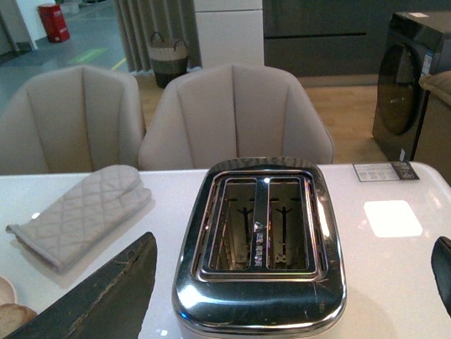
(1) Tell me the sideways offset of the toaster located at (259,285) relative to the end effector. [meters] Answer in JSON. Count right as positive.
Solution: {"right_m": -0.014}
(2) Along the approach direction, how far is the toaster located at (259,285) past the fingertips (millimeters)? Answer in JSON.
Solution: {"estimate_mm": 120}
